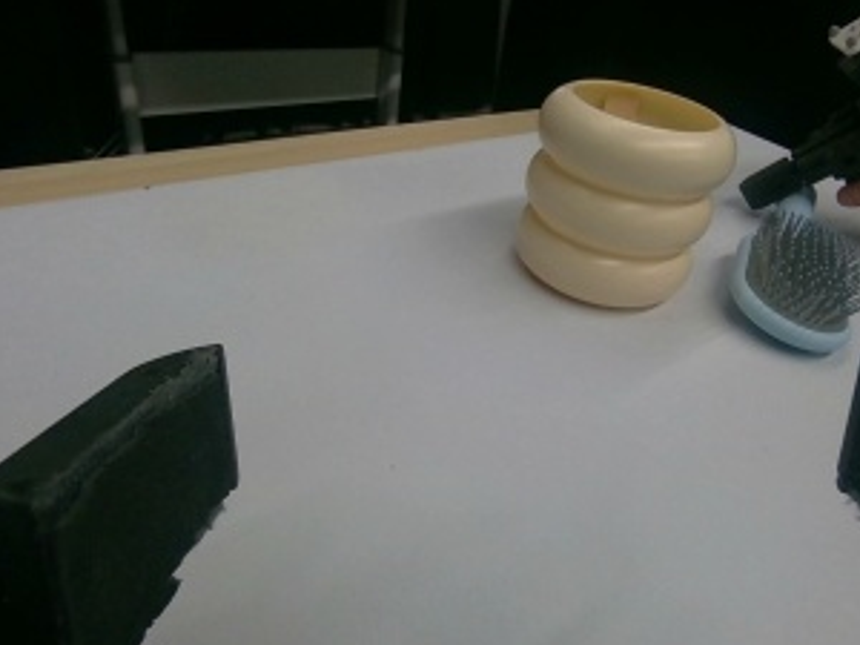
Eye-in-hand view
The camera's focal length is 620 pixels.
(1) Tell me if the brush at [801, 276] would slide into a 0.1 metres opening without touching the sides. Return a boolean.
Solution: true
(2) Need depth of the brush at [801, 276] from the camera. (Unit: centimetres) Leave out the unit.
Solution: 33.5
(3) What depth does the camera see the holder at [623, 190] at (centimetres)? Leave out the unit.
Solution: 29.7
